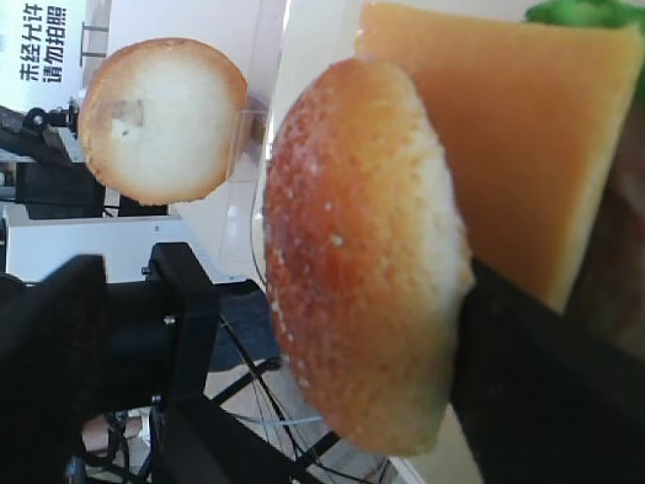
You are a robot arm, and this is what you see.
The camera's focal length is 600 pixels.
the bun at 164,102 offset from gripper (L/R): 5.6 cm left.
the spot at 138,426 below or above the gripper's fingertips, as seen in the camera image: Below.
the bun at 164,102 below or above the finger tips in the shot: Above.
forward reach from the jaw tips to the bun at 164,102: 20.3 cm.
